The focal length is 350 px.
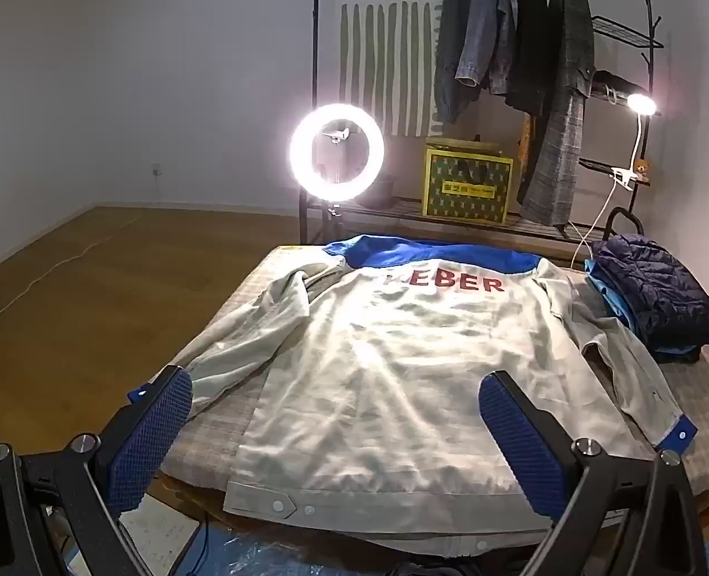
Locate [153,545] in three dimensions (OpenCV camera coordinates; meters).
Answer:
(-0.376, 0.510, 0.448)

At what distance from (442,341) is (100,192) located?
2.63m

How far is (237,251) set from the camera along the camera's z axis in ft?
5.07

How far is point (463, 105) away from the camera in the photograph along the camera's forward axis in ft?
3.08

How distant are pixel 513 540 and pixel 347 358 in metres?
0.36

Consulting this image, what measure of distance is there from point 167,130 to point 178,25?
0.67 m

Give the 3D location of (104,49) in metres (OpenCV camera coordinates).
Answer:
(-1.637, -1.571, 1.429)

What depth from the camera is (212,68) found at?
1.49 meters

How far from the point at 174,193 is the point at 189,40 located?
0.98m

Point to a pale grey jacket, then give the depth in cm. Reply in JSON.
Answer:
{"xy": [387, 368], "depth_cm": 49.9}

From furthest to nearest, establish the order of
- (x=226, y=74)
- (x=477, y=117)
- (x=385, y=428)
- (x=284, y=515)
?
1. (x=226, y=74)
2. (x=477, y=117)
3. (x=385, y=428)
4. (x=284, y=515)

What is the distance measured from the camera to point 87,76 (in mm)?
1523

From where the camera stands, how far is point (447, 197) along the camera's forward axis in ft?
4.00

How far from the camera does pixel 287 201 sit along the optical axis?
72.77 inches

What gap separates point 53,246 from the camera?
5.009 feet

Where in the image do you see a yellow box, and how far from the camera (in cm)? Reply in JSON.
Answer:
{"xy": [466, 185], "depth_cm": 118.2}

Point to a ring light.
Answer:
(337,148)

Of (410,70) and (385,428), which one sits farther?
(410,70)

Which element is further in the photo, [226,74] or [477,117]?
[226,74]

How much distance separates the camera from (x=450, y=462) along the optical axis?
35.5 centimetres
